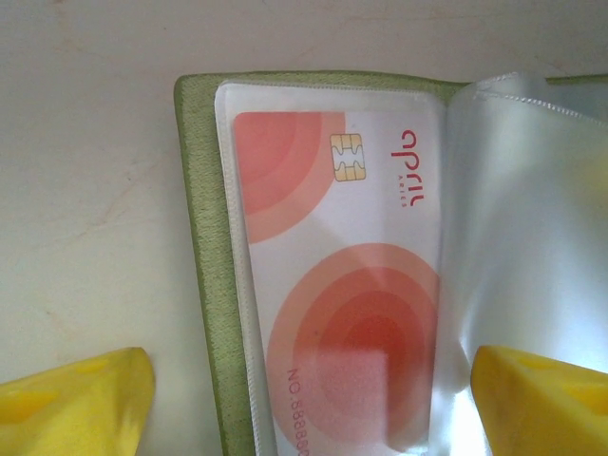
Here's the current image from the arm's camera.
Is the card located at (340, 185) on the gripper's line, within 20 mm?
No.

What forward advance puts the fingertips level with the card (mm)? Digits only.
20

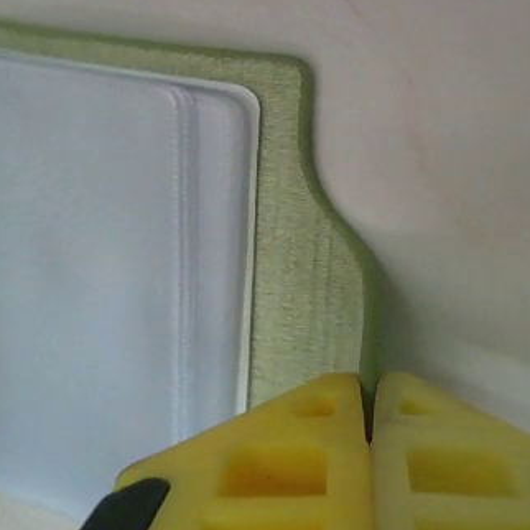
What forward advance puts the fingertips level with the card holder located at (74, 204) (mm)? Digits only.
40

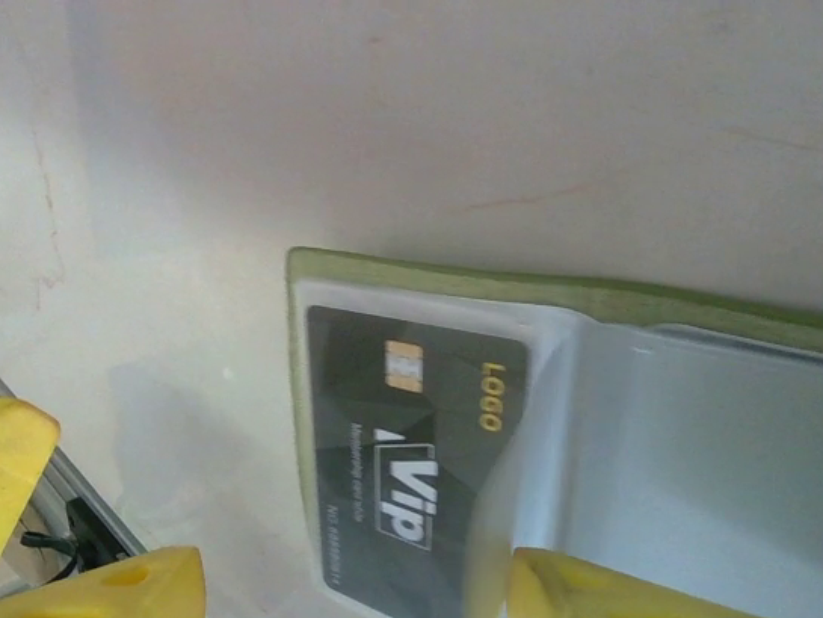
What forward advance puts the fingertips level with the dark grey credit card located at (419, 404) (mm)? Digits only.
44

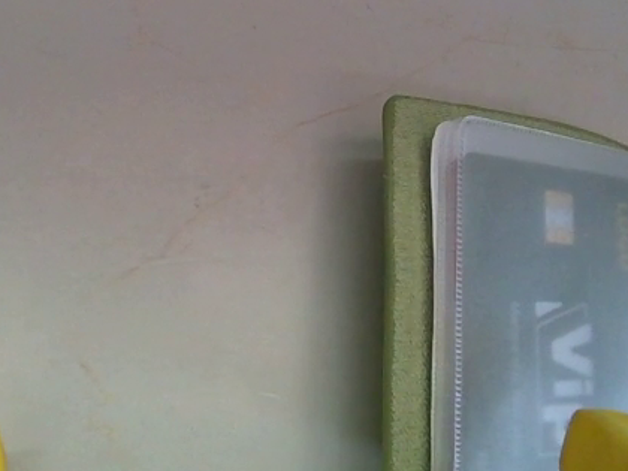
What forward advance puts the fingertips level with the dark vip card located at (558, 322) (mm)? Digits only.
30

